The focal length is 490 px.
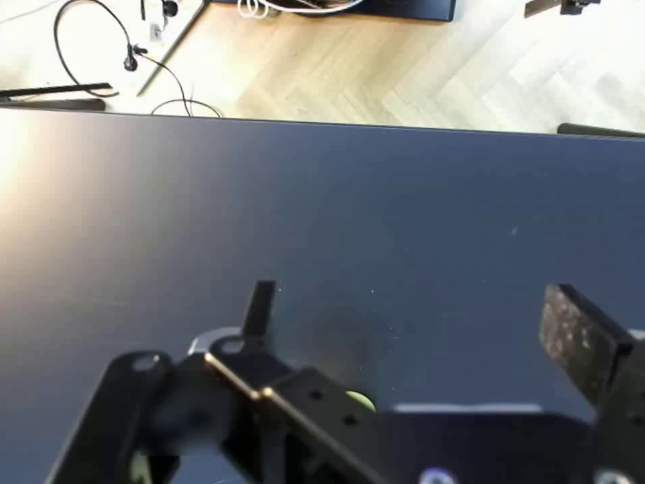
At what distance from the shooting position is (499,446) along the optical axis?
0.285ft

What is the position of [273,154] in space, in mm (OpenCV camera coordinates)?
(-60, -106, 599)

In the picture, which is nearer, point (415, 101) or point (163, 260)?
point (163, 260)

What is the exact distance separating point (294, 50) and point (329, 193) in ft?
2.744

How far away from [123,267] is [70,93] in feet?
2.931

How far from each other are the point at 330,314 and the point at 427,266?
0.142 metres

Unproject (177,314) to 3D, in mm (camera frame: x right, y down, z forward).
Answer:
(-194, 98, 659)

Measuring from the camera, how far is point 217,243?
0.631m

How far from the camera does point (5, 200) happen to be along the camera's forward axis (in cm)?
61.5

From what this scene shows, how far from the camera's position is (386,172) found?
1.980 feet

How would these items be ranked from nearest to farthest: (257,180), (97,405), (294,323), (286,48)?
(97,405), (257,180), (294,323), (286,48)

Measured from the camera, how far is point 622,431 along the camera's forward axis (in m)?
0.081

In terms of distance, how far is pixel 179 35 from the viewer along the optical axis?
1311mm

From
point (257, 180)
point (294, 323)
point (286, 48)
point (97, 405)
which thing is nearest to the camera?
point (97, 405)

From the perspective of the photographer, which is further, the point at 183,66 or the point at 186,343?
the point at 183,66

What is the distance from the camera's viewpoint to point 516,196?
0.610m

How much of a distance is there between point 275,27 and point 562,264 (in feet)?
3.242

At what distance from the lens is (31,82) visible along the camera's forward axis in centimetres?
143.6

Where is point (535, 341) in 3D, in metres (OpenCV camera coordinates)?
(0.289, 0.134, 0.668)

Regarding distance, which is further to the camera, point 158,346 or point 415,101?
point 415,101

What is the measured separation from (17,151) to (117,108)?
33.53 inches

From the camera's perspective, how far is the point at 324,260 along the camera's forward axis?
636mm

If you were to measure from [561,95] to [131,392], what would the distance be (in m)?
1.472
